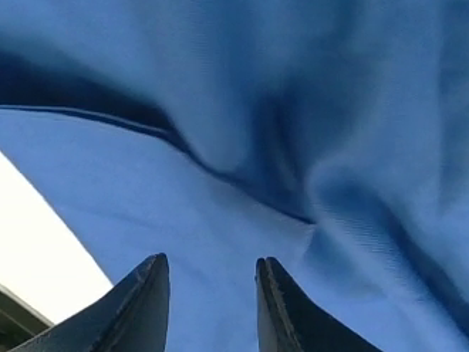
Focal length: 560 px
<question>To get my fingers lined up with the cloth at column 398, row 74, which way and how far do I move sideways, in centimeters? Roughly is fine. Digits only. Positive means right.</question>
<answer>+5</answer>
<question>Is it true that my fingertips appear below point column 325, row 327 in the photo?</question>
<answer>no</answer>
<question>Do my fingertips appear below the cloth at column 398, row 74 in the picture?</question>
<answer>yes</answer>
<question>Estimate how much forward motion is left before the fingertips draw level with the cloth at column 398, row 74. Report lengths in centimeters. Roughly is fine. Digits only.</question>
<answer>3</answer>
